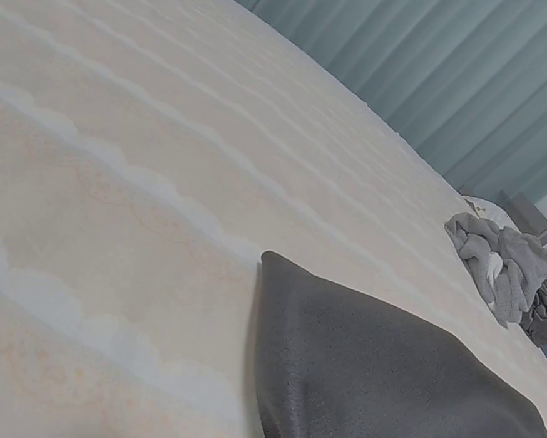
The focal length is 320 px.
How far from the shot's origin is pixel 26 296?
83 millimetres

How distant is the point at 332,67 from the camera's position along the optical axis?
1.435 meters

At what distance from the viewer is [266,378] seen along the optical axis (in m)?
0.105

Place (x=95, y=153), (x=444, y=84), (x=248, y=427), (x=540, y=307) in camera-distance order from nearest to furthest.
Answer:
1. (x=248, y=427)
2. (x=95, y=153)
3. (x=540, y=307)
4. (x=444, y=84)

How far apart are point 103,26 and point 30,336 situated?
0.280m

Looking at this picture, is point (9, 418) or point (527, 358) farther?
point (527, 358)

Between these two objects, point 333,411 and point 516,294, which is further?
point 516,294

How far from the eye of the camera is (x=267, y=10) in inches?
53.80

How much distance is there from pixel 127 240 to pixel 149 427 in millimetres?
70

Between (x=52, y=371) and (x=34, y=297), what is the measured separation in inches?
0.94

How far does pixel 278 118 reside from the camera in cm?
34.1

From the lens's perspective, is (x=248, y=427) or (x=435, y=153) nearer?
(x=248, y=427)

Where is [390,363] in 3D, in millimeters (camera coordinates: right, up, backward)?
(57, -68, -140)

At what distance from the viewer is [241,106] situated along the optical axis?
0.977 feet

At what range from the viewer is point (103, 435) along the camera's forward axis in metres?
0.067

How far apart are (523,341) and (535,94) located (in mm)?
1423

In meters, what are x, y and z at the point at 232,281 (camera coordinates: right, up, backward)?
(-0.018, -0.027, -0.138)

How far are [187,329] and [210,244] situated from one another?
4.8 cm

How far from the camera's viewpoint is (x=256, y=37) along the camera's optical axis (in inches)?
26.56

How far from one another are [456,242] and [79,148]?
1.752 ft

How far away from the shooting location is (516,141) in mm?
1404

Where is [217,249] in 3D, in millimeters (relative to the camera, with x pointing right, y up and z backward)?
(-26, -14, -147)

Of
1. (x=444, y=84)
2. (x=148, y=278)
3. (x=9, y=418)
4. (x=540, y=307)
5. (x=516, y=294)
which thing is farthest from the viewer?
(x=444, y=84)
